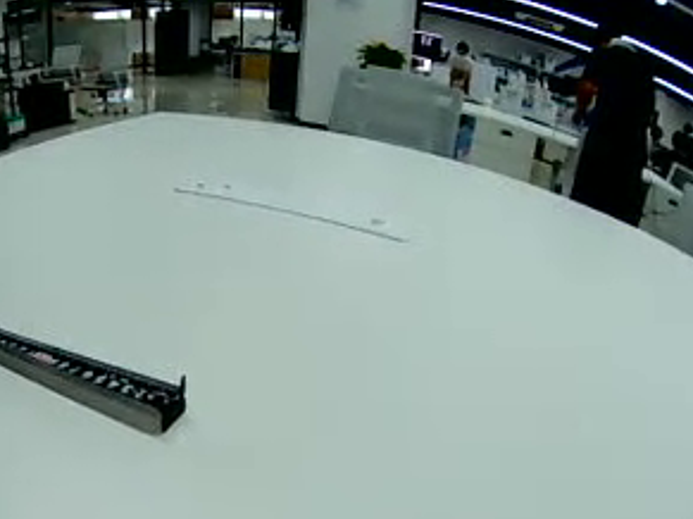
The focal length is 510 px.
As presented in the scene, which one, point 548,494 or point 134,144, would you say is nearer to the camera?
point 548,494

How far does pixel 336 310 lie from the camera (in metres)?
0.398

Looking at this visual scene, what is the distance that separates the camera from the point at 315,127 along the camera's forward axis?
577.7cm

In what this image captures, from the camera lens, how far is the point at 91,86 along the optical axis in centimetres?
499.9

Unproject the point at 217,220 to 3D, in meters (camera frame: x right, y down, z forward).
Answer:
(-0.138, -0.045, 0.539)

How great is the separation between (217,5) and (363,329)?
6.702 meters

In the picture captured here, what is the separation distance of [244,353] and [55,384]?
12.5 centimetres

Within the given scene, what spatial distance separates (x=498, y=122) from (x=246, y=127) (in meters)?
2.268

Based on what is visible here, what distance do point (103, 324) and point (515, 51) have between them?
7182mm

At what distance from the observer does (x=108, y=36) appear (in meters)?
5.423

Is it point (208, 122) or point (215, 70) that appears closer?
point (208, 122)

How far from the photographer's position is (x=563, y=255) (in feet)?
2.178

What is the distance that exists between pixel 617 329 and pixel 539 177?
3.049m

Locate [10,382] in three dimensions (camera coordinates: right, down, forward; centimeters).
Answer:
(-20.6, 7.0, 25.3)

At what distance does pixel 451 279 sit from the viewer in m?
0.498

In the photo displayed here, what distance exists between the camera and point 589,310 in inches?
20.28

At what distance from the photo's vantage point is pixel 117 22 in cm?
546.5

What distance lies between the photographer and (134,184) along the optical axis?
0.635 m

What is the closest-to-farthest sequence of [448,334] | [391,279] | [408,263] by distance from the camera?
[448,334] → [391,279] → [408,263]

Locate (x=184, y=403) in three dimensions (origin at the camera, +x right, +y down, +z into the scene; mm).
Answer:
(-89, 79, 258)

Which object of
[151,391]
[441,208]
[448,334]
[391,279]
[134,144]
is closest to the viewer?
[151,391]

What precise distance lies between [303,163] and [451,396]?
584mm

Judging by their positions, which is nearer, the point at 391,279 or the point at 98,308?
the point at 98,308
